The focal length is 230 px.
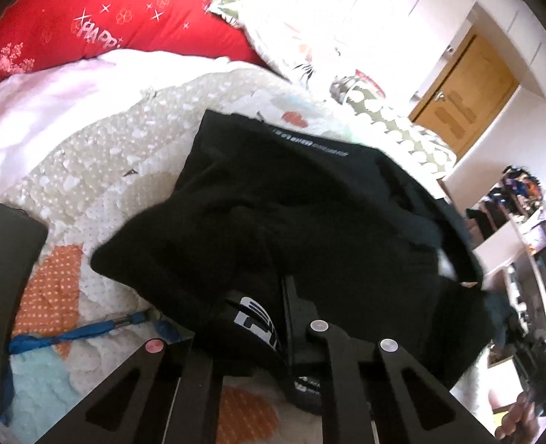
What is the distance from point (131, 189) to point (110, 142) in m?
0.08

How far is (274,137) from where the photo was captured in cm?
23.7

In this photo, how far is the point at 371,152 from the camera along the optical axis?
31.6 centimetres

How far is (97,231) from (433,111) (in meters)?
3.07

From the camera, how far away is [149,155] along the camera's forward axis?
0.19 meters

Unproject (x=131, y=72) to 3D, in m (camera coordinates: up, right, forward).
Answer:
(0.293, -0.272, 0.306)

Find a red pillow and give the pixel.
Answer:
(87, 27)

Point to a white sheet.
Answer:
[43,109]

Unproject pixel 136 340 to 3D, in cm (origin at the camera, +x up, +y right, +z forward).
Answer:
(-6.9, -8.1, 10.4)

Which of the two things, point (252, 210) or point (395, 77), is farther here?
point (395, 77)

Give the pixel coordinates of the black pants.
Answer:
(309, 224)

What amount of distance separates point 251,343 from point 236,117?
26.2 centimetres

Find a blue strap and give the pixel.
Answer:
[80, 331]

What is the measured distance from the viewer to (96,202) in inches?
5.59

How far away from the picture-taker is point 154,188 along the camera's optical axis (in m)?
0.17

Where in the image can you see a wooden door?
(467, 98)

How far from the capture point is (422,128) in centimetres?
59.0

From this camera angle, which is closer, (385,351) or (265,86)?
(385,351)

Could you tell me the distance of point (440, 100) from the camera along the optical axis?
1.84 meters

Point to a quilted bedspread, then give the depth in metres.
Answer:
(99,171), 0.158 metres

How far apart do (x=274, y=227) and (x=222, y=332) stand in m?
0.10

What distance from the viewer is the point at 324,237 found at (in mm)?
186

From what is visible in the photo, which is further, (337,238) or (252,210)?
(337,238)
